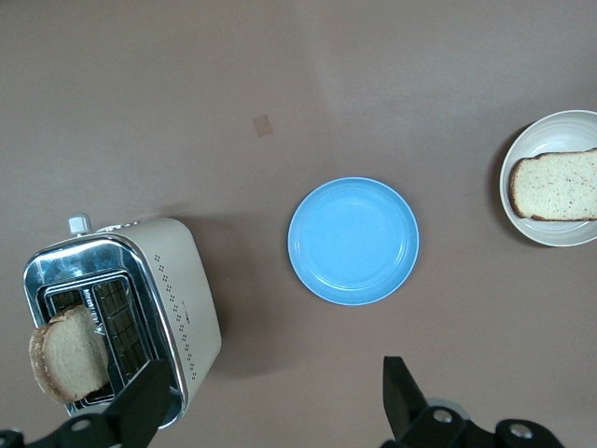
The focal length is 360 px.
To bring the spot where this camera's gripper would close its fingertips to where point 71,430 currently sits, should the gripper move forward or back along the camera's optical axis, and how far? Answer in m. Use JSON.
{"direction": "back", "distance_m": 0.064}

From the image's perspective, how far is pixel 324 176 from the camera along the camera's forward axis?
22.05 inches

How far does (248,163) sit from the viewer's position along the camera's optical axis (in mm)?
561

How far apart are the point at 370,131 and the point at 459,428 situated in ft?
1.631

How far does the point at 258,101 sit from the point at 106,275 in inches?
12.76

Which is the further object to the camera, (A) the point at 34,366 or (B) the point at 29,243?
(B) the point at 29,243

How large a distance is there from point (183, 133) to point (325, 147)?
22.1cm

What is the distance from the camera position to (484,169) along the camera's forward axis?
1.802 ft

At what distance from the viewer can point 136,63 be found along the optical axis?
547 millimetres

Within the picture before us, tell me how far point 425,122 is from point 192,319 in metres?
0.441

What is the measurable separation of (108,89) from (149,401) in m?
0.562

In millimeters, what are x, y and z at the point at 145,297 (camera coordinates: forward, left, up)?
(408, 178, -79)

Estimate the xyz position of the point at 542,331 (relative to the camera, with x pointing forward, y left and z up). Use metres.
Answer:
(0.581, -0.391, -0.168)

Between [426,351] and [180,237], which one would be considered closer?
[180,237]

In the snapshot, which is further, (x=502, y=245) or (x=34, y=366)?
(x=502, y=245)

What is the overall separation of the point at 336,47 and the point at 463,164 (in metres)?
0.260

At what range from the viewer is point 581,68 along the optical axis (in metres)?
0.524

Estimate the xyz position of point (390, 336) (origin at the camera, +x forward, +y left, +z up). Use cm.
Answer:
(59.2, -14.6, -17.8)

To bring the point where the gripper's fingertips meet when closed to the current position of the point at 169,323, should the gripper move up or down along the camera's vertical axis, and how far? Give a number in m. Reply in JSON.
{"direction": "down", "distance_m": 0.050}

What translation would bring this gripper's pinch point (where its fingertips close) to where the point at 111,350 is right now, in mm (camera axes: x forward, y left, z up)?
(254, 211, -81)

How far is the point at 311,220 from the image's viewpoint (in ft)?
1.835

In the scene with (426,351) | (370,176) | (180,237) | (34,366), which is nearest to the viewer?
(34,366)

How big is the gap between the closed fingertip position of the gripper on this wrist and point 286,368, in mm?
475

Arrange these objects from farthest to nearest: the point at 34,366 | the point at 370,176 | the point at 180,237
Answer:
the point at 370,176 → the point at 180,237 → the point at 34,366

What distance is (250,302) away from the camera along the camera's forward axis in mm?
593

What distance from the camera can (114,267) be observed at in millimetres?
401

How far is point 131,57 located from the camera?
0.546 m
